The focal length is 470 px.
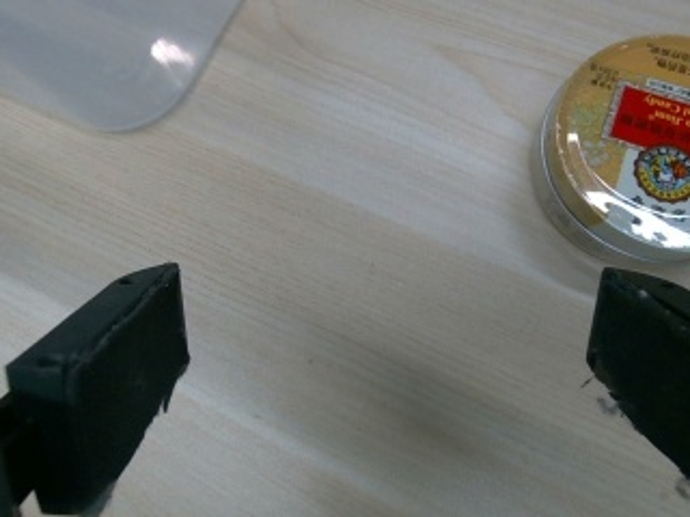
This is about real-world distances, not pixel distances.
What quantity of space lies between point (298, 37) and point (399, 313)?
0.369 feet

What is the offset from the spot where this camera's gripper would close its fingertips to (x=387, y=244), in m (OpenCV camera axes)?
(0.006, -0.011, 0.046)

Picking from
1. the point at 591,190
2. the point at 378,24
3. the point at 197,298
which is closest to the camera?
the point at 591,190

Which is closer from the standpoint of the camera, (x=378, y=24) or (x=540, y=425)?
(x=540, y=425)

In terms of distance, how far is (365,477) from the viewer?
0.465ft

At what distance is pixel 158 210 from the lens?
0.167m

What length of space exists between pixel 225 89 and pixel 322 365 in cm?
10.8

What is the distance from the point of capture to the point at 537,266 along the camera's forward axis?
0.154m

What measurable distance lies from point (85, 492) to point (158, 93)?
0.153 m

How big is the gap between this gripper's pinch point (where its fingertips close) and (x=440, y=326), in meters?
0.047

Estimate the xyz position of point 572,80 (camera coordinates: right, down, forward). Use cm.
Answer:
(6.9, -5.4, 14.2)

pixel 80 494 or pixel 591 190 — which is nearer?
pixel 80 494

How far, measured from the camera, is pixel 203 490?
0.144m

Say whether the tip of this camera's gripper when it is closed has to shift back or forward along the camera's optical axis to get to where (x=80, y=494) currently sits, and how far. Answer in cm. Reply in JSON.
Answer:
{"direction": "back", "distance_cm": 5.0}

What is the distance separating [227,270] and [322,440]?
0.064 meters

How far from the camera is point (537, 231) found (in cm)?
15.6

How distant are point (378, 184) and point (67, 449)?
0.408 feet

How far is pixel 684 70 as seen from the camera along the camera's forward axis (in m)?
0.141

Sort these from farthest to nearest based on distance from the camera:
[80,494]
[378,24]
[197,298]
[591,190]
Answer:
[378,24]
[197,298]
[591,190]
[80,494]

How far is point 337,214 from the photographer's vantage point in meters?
0.162

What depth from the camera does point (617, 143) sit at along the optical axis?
0.137 metres

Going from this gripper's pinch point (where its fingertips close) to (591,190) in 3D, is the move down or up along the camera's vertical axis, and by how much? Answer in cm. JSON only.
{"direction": "up", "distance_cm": 2.6}

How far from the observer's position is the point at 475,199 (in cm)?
16.0

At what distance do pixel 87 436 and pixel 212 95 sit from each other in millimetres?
143

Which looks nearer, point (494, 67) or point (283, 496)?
point (283, 496)

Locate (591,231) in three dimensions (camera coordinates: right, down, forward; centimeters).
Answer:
(7.3, -0.8, 13.9)

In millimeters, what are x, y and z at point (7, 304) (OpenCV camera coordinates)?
(-118, 16, 162)
